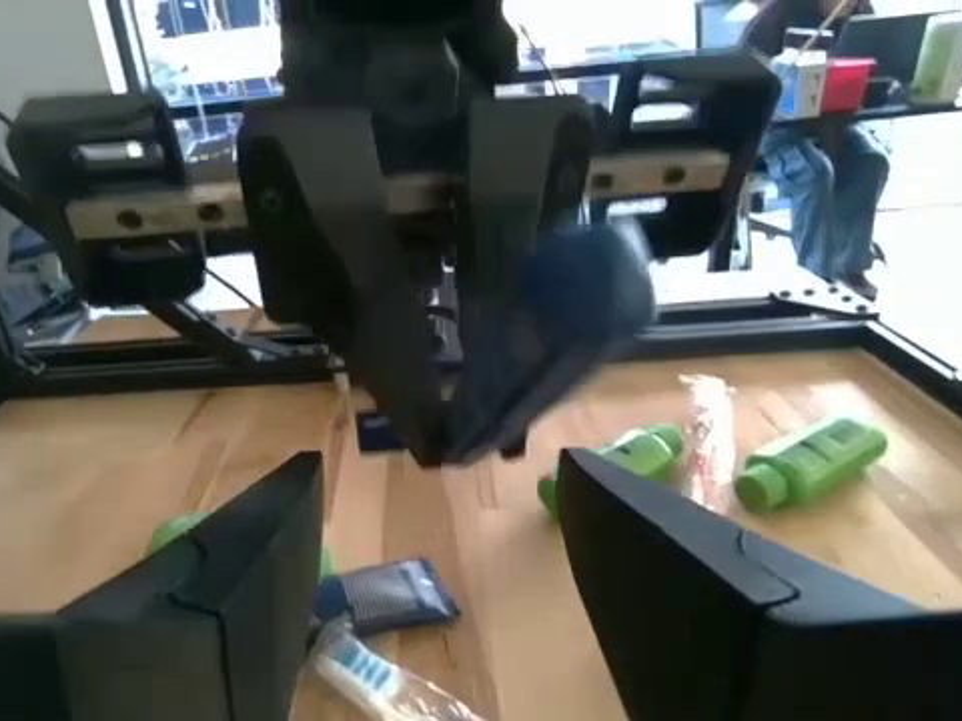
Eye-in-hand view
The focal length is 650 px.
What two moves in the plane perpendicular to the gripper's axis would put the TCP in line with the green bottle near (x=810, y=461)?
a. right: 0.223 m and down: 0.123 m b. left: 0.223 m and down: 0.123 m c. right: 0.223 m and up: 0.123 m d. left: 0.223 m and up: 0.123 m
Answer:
a
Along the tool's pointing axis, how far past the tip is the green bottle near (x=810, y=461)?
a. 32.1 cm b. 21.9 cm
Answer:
b
